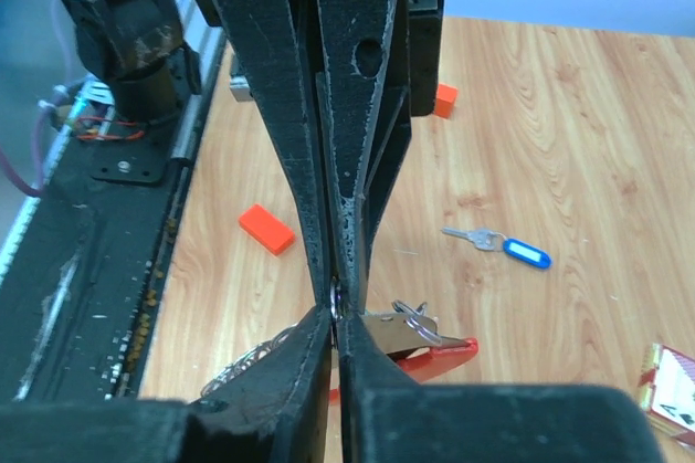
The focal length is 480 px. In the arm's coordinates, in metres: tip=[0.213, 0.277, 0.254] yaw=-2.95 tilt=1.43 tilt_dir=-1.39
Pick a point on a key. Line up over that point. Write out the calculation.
Key: at (484, 239)
Where the gripper would land: (307, 455)
Gap right in the picture ≈ 0.160 m
Gap up in the picture ≈ 0.201 m
Picture right, in the arm's axes = (cos(yaw), sin(yaw)) = (cos(-2.95), sin(-2.95)) = (-0.982, -0.190)
Picture up, in the arm's axes = (-sin(yaw), cos(yaw)) = (0.190, -0.982)
Move = gap right × picture right + gap up × picture up = 0.160 × (-0.982, -0.190) + 0.201 × (0.190, -0.982) = (-0.119, -0.228) m
New position = tip + move = (0.213, 0.277) + (-0.119, -0.228) = (0.094, 0.049) m
Distance to move = √((-0.119)² + (-0.228)²) = 0.257 m
Already lined up (within 0.02 m)? 0.257 ≥ 0.02, so no
